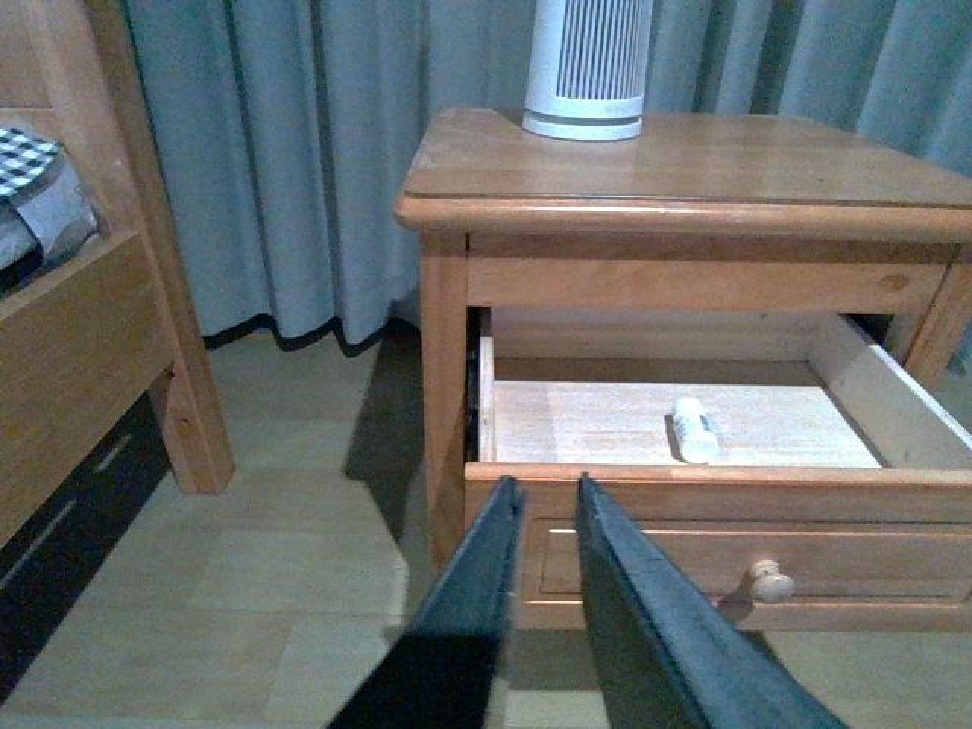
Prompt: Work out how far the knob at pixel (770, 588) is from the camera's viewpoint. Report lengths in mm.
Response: The depth is 356 millimetres.

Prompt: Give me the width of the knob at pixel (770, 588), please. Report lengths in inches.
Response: The knob at pixel (770, 588): about 0.9 inches.

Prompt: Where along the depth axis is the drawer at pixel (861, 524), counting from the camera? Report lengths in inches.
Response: Roughly 13.8 inches.

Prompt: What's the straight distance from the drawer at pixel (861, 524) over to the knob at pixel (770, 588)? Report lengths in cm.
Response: About 6.4 centimetres apart.

